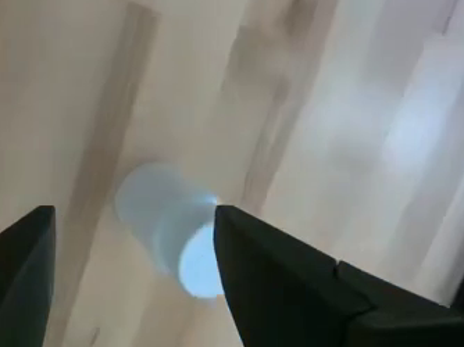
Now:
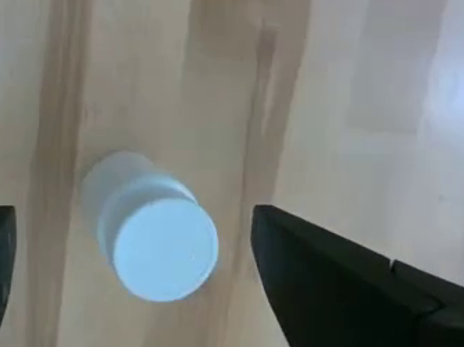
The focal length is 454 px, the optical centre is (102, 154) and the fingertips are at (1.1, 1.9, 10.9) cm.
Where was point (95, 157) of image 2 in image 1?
[133, 162]
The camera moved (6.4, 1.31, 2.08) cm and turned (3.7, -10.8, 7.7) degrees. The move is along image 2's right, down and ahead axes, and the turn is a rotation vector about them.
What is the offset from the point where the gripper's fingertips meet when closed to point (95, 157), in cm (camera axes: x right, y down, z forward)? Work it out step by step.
In image 1: (133, 162)
Lens distortion: small
With the camera's turn undone = (133, 162) rotated by (-3.7, 10.8, -7.7) degrees = (224, 182)
Parallax in x = 224 − 95 = 129 px
Pixels from centre = 224 − 102 = 122 px
Depth = (focal length × move right − pixels from centre × move ahead) ÷ parallax = (454 × 6.4 − 122 × 2.08) ÷ 129 = (2905.6 − 253.76) ÷ 129 = 2651.84 ÷ 129 = 20.6 cm
Right of the camera = (x − centre x) × depth ÷ focal length = (95 − 102) × 20.6 ÷ 454 = -0.3 cm
Down from the camera = (y − centre y) × depth ÷ focal length = (157 − 154) × 20.6 ÷ 454 = 0.1 cm
Offset = (right, down, depth) − fingertips = (-0.3, 0.1, 20.6) − (1.1, 1.9, 10.9) = (-1.4, -1.8, 9.7) cm
Between the fingers? no
